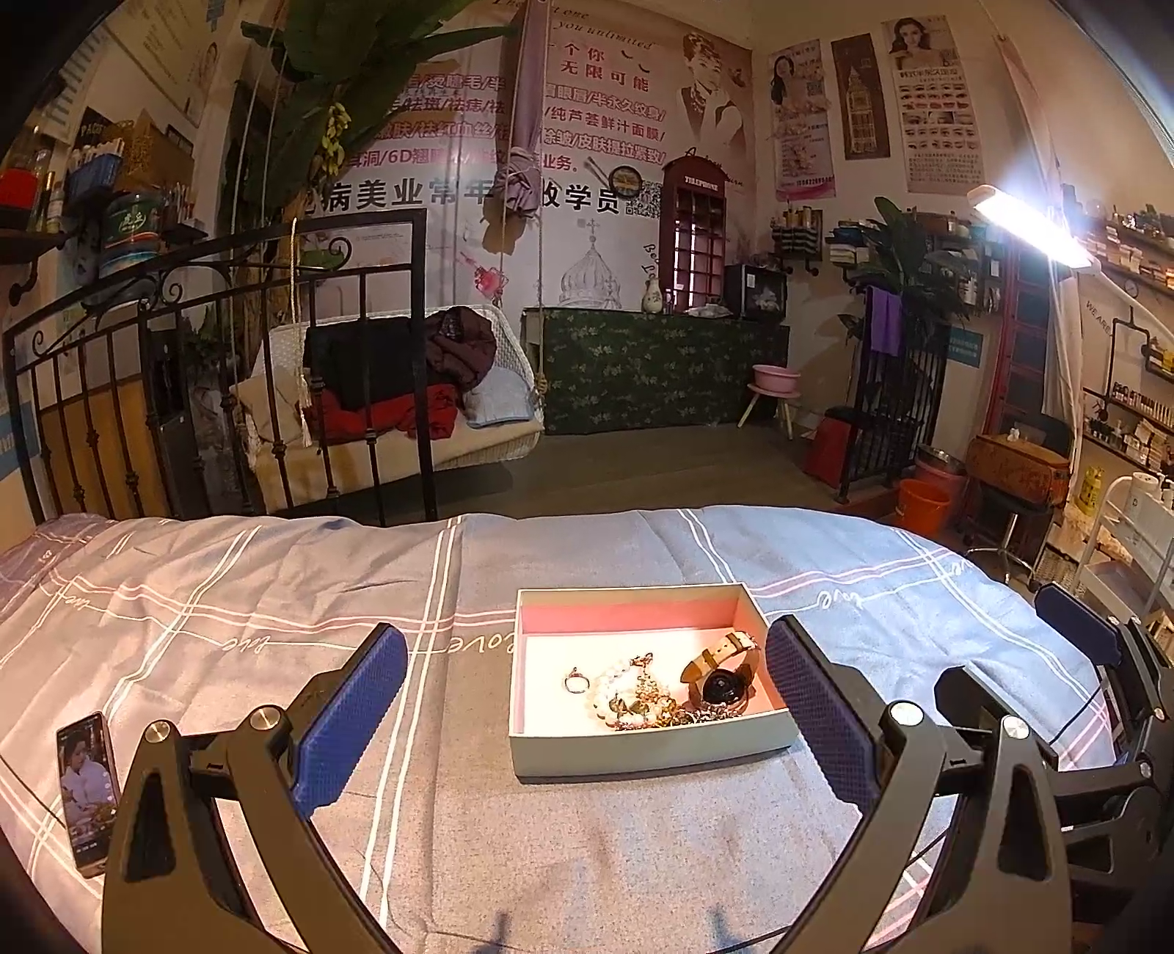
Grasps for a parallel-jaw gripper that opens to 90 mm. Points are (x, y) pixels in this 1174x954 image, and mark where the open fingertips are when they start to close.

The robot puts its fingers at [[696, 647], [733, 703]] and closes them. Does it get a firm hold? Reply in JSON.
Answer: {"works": true}

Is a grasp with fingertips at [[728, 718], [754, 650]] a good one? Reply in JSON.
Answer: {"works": false, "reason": "blocked"}

